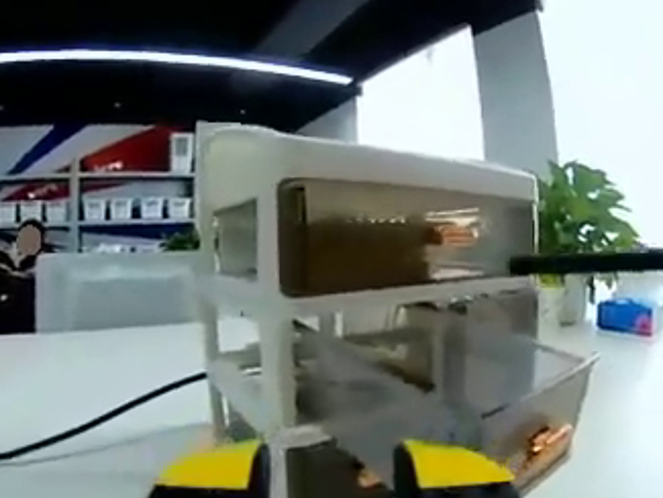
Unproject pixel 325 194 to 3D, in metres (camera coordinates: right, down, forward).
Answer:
(-0.003, -0.028, 0.221)

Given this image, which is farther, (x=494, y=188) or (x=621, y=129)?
(x=621, y=129)

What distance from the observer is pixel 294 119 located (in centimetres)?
546.5

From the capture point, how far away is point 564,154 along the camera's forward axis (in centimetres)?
231.6

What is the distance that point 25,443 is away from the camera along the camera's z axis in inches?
11.37

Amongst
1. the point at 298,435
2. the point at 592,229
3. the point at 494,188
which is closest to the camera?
the point at 298,435

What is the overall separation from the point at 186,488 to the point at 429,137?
3596 millimetres

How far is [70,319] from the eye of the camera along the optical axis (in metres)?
0.846

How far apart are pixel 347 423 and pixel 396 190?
0.130 metres

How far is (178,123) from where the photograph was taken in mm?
5042

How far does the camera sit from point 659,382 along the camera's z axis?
416 mm

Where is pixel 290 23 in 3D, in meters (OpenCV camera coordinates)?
(-0.330, -1.921, 3.294)

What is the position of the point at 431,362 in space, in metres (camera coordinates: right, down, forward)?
(0.063, 0.070, 0.257)

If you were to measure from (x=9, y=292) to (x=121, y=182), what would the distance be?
2.132m

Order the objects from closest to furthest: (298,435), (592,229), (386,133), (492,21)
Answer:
(298,435), (592,229), (492,21), (386,133)

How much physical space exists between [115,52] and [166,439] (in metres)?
3.524

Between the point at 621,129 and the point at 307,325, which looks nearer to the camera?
the point at 307,325

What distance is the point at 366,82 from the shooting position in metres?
4.230

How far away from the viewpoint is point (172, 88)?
4568mm

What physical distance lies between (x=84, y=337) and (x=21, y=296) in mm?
2951

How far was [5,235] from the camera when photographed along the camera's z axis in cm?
386.4

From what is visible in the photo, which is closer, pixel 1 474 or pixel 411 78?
pixel 1 474

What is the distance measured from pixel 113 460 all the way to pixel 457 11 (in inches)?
139.47
